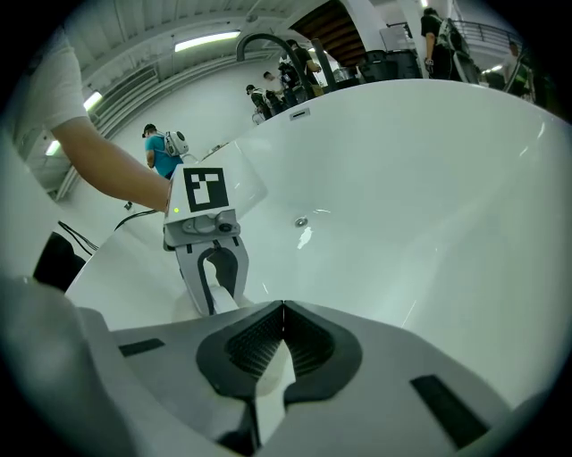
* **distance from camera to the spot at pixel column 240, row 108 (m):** 2.435
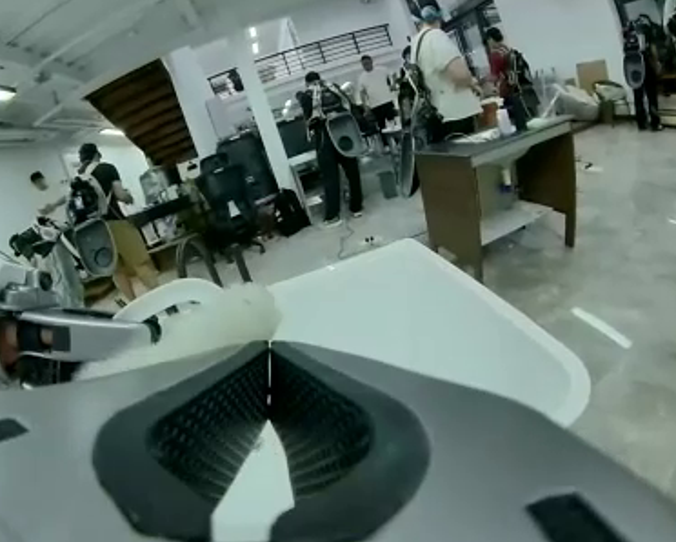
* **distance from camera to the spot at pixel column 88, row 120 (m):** 2.591
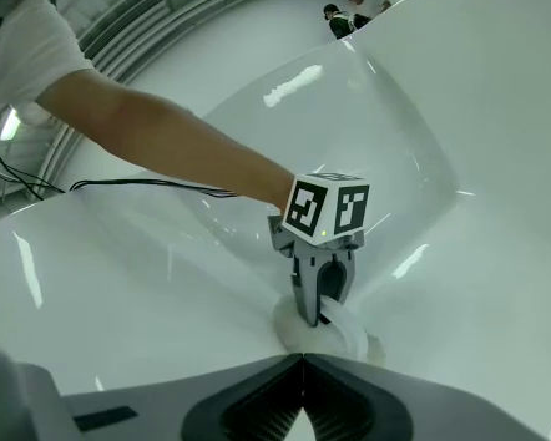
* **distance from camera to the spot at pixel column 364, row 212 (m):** 0.205
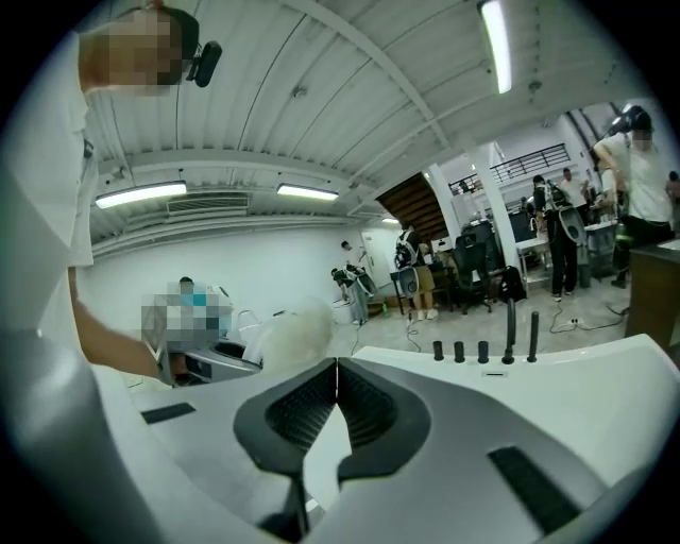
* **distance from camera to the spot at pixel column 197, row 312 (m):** 0.204
